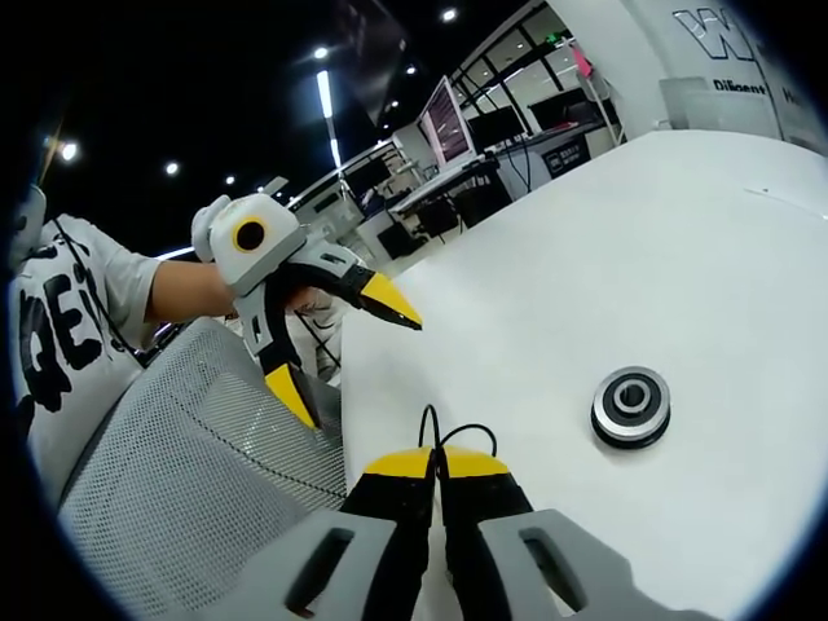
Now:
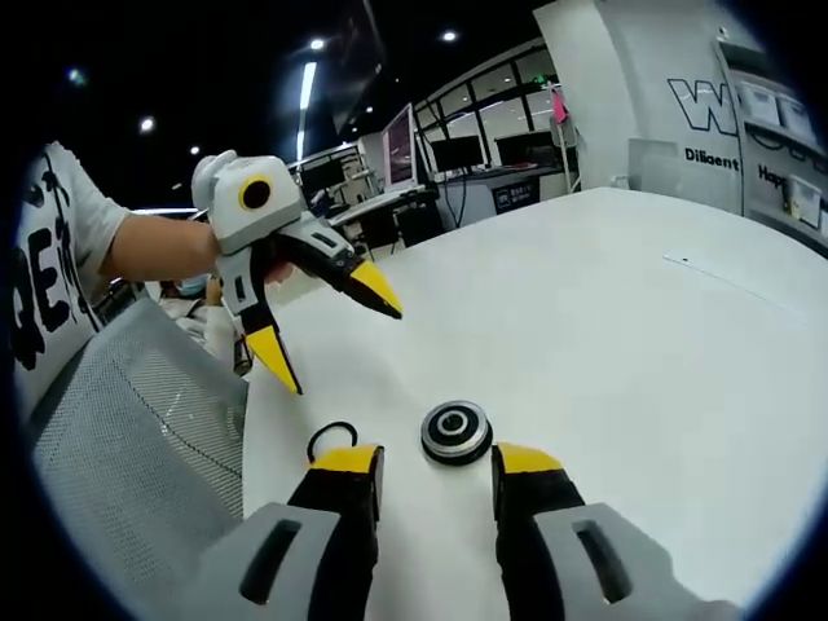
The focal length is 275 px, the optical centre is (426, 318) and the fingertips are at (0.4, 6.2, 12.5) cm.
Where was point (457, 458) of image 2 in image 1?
[638, 440]
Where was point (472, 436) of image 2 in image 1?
[656, 412]
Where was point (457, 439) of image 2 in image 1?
[638, 416]
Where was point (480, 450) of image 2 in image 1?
[661, 429]
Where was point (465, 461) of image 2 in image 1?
[642, 443]
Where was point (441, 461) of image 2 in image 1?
[615, 445]
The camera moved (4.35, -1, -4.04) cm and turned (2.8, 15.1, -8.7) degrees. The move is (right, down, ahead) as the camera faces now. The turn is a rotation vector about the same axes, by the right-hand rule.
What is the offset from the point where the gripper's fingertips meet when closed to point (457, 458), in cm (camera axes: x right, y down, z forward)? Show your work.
In image 1: (638, 440)
Lens distortion: too large to triangulate
Depth by eye ≈ 14.7 cm
Right of the camera ≈ 1.8 cm
Down from the camera ≈ 8.3 cm
Offset = (right, down, depth) − fingertips = (1.8, 8.3, 14.7) − (0.4, 6.2, 12.5) = (1.4, 2.1, 2.2) cm
Between the fingers? no
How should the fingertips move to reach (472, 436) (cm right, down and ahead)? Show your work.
In image 1: (656, 412)
Lens distortion: too large to triangulate
Depth by eye ≈ 15.0 cm
Right of the camera ≈ 2.7 cm
Down from the camera ≈ 7.0 cm
Offset = (right, down, depth) − fingertips = (2.7, 7.0, 15.0) − (0.4, 6.2, 12.5) = (2.3, 0.8, 2.5) cm
Between the fingers? no
